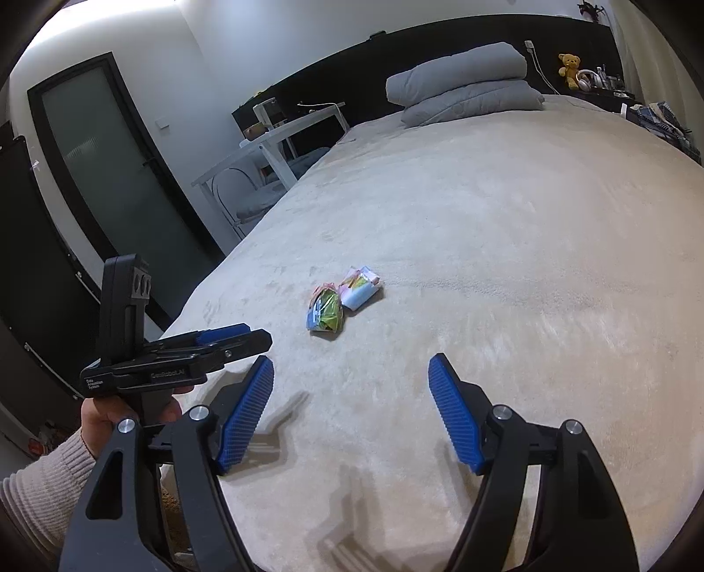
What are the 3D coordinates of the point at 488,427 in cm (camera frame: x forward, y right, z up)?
(7.0, 4.4, -4.3)

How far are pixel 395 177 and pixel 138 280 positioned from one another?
55.8 centimetres

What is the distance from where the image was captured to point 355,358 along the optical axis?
10.36 inches

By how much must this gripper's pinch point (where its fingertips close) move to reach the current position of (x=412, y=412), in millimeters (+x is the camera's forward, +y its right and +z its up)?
(70, 51, -60)

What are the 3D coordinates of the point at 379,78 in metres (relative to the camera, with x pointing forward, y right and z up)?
(1.362, 0.200, 1.403)

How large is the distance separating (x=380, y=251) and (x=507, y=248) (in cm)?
17.2

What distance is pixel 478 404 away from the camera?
81mm

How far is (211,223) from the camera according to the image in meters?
1.690

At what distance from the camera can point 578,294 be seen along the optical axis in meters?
0.189

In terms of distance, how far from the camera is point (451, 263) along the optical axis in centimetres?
29.5

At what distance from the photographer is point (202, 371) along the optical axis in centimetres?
15.4

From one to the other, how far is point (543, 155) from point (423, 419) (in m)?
0.555

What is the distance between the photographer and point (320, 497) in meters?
0.175

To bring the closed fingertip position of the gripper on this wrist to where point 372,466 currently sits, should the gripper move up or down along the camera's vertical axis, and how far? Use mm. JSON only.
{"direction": "down", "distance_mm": 101}

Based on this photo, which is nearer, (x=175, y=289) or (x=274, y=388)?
(x=274, y=388)

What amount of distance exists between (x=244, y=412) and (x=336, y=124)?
202.3 cm

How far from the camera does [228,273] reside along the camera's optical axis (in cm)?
53.2

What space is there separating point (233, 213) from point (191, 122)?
0.901 m

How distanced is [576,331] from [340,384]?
22.6 centimetres

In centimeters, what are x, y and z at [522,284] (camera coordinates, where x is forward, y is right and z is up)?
(23.1, 17.4, 0.8)

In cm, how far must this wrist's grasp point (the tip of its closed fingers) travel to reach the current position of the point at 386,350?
13.1

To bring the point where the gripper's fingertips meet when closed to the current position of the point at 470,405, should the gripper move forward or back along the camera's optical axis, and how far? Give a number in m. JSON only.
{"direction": "back", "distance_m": 0.048}

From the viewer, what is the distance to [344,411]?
0.742 feet

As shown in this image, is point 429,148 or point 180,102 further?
point 180,102

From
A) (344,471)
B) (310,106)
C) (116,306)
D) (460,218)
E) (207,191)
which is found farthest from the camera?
(310,106)

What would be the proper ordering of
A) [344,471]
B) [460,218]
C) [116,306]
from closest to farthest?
[116,306] < [344,471] < [460,218]

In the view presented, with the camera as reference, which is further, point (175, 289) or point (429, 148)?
point (175, 289)
